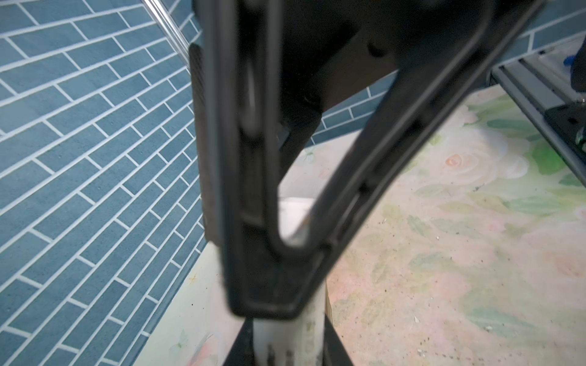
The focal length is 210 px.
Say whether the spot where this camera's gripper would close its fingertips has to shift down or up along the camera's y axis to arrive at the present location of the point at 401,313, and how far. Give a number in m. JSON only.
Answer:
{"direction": "down", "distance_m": 0.081}

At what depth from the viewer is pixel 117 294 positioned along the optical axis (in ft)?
1.51

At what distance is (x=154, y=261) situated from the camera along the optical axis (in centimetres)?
52.7

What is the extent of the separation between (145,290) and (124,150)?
32.4 cm

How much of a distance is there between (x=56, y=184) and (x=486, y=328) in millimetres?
702

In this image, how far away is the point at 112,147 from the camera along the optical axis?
18.93 inches

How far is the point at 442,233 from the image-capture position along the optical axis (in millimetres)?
294

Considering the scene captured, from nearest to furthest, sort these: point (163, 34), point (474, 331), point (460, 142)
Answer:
point (474, 331) → point (460, 142) → point (163, 34)

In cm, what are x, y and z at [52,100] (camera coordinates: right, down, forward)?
(-46.4, -18.8, 41.1)

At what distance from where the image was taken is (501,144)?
1.122 ft

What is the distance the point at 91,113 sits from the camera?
0.46 metres

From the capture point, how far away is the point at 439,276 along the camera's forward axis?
26.2 cm

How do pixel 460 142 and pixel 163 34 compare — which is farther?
pixel 163 34

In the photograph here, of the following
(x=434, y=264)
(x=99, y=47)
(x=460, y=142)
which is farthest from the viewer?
(x=99, y=47)

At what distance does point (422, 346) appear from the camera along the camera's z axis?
0.743ft

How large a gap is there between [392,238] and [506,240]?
0.13 m

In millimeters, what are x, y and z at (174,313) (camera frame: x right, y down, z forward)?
(-258, 246, 477)

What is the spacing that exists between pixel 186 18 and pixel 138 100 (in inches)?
10.71

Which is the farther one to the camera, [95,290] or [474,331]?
[95,290]

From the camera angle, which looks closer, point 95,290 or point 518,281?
point 518,281

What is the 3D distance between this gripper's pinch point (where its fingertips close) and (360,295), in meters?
0.24

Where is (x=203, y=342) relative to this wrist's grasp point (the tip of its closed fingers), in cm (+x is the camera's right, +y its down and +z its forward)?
(-15.0, 19.7, 28.7)

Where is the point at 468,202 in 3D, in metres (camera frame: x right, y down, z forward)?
(0.273, 0.003, 0.305)

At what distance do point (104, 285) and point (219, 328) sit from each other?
280mm

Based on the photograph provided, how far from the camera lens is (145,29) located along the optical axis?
0.58 meters

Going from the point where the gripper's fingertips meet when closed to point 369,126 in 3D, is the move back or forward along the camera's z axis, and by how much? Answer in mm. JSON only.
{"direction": "back", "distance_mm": 41}

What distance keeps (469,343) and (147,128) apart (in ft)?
2.38
